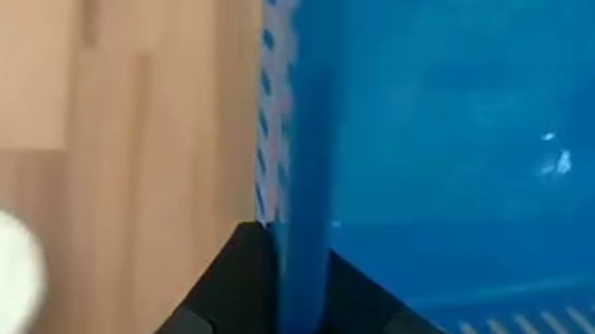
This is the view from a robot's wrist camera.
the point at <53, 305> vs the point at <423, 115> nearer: The point at <423, 115>.
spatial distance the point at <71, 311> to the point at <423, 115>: 18cm.
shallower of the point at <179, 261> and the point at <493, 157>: The point at <493, 157>.
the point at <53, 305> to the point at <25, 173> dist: 6cm.
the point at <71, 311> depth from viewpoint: 28cm.
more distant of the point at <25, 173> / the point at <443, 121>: The point at <25, 173>.
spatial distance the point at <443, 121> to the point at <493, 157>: 2cm.
